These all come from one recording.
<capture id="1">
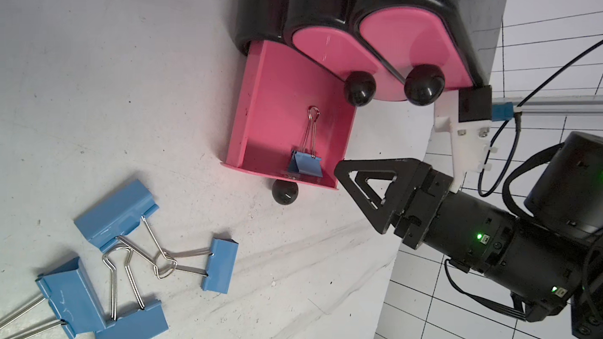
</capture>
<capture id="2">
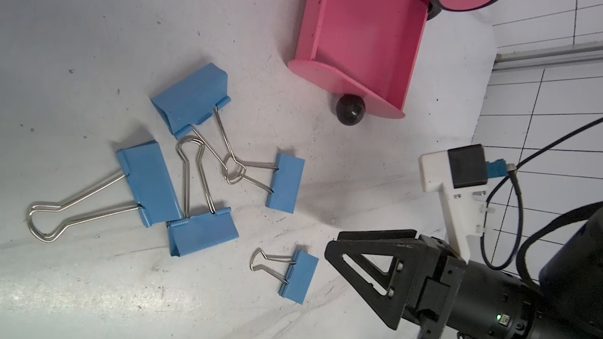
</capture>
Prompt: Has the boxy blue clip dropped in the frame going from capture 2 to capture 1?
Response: Yes.

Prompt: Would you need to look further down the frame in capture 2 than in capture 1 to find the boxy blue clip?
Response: No.

